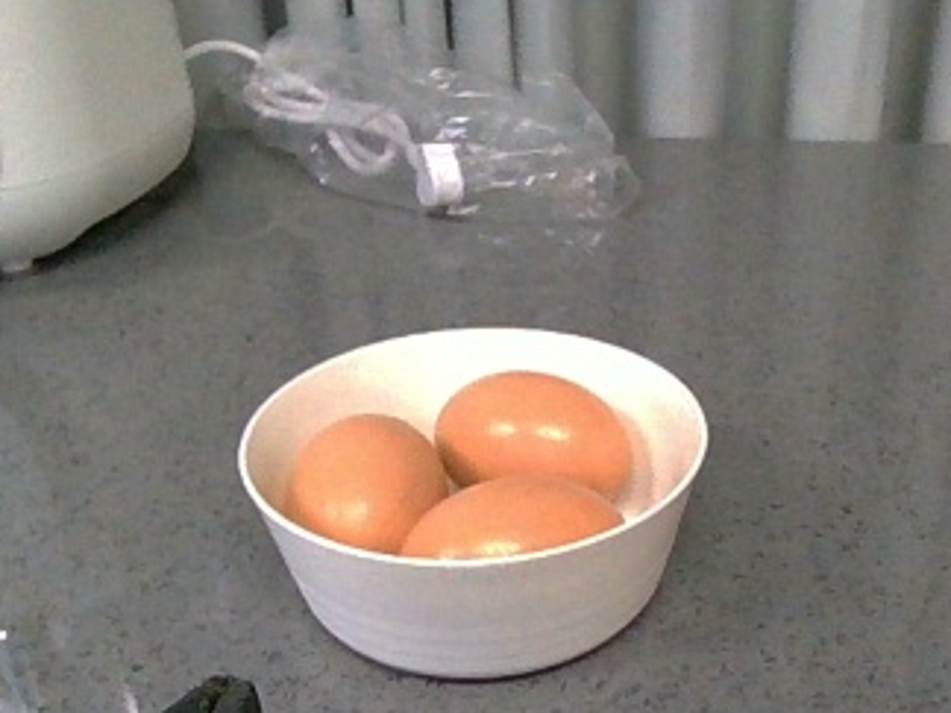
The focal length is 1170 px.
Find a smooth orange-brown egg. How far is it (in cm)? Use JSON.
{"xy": [512, 514], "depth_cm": 27.4}
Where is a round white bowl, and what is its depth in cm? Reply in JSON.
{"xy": [491, 617], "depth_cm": 26.5}
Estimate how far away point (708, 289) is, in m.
0.51
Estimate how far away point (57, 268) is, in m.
0.52
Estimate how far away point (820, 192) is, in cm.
61.9
